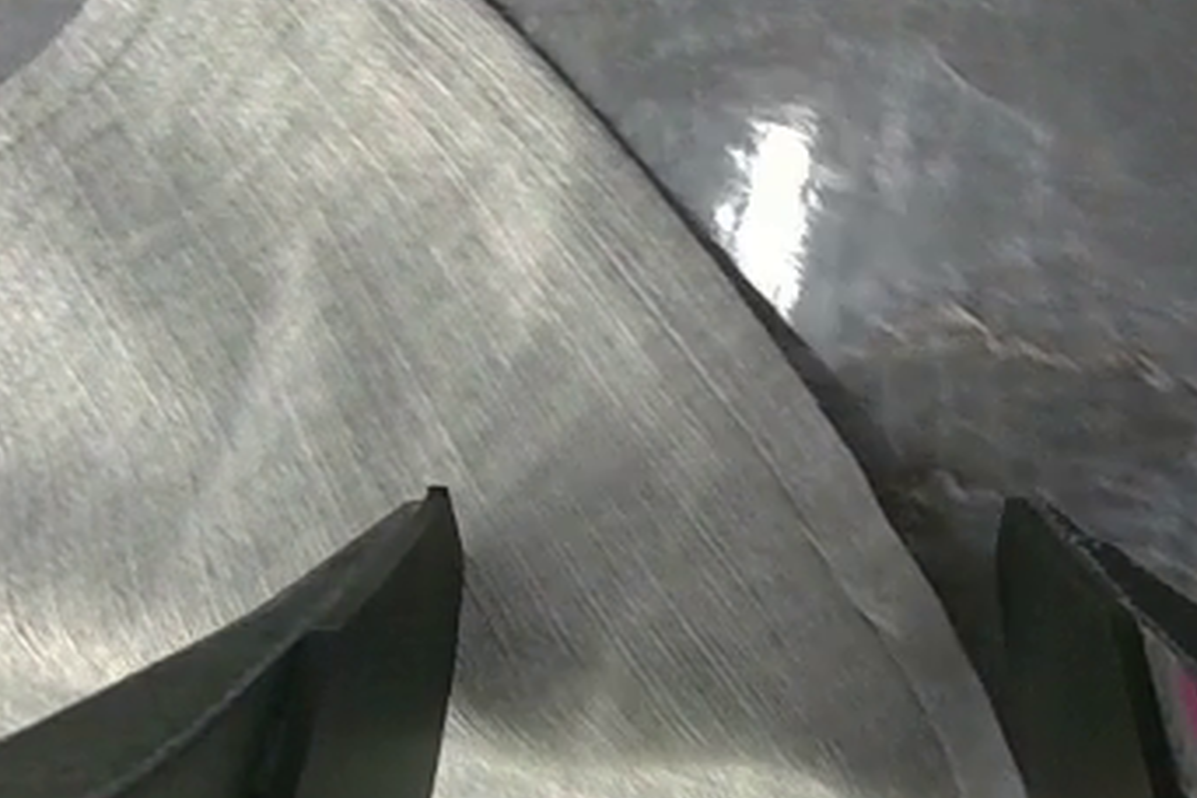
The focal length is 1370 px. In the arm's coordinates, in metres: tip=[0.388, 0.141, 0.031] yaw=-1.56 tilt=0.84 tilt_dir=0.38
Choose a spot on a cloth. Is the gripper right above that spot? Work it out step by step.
Cloth: pixel (19, 397)
Going straight down, the gripper lands at: (777, 512)
Error right in the image ≈ -0.113 m
Error up in the image ≈ 0.010 m
Image right, in the arm's axes = (cos(yaw), sin(yaw)) = (cos(-1.56), sin(-1.56)) = (0.011, -1.000)
Image up, in the arm's axes = (-sin(yaw), cos(yaw)) = (1.000, 0.011)
Move = error right × image right + error up × image up = -0.113 × (0.011, -1.000) + 0.010 × (1.000, 0.011) = (0.009, 0.113) m
New position = tip + move = (0.388, 0.141) + (0.009, 0.113) = (0.397, 0.254) m
Distance to move = √(0.009² + 0.113²) = 0.113 m
Lined up (within 0.02 m)? 0.113 ≥ 0.02, so no
